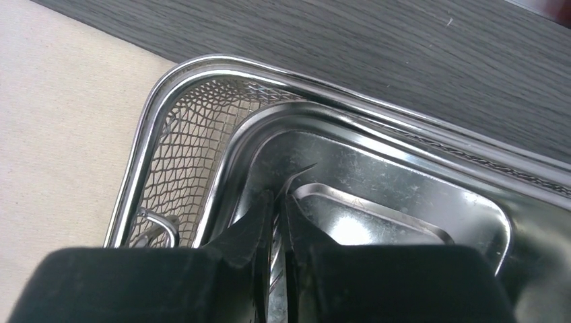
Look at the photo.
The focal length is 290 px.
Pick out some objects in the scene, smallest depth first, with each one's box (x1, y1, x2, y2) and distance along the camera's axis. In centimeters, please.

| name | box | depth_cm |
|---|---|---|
| stainless steel tray | [105, 56, 571, 322] | 15.0 |
| beige cloth | [0, 0, 174, 321] | 15.5 |

